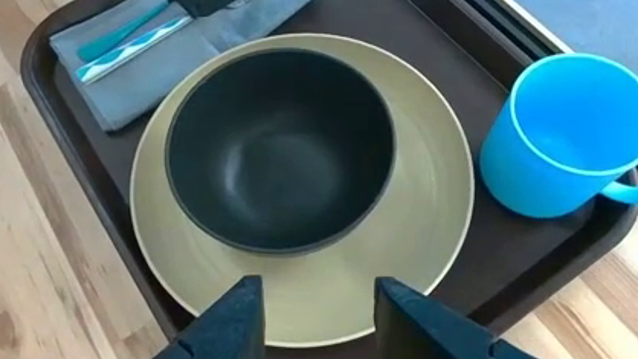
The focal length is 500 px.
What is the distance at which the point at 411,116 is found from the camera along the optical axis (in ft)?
1.311

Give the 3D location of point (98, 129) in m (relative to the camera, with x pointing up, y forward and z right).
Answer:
(0.044, 0.424, -0.193)

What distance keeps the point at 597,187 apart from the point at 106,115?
37.4 centimetres

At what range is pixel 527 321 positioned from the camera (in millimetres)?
351

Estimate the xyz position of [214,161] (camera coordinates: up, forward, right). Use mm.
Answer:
(13, 362, -77)

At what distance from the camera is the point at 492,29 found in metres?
0.434

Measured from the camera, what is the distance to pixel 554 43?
0.429 metres

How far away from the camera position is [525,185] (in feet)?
1.109

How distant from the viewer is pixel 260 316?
0.089 m

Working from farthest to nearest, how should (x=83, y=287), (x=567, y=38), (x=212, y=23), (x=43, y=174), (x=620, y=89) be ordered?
1. (x=567, y=38)
2. (x=212, y=23)
3. (x=43, y=174)
4. (x=83, y=287)
5. (x=620, y=89)

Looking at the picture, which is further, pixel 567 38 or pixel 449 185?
pixel 567 38

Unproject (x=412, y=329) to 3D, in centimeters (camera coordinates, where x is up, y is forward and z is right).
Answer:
(-2.5, 8.2, 1.5)

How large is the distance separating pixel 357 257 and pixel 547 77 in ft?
0.576

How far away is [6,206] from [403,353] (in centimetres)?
42.0

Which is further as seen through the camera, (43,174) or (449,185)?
(43,174)

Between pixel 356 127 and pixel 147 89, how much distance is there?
197 mm

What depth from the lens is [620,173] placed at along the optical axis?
29.8 centimetres

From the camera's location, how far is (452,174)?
372 millimetres

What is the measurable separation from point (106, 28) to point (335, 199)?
0.927ft

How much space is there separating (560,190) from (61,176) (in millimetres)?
383

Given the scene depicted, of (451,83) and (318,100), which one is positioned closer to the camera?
(318,100)

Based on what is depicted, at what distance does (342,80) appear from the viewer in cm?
35.1

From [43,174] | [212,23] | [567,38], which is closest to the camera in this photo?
[43,174]
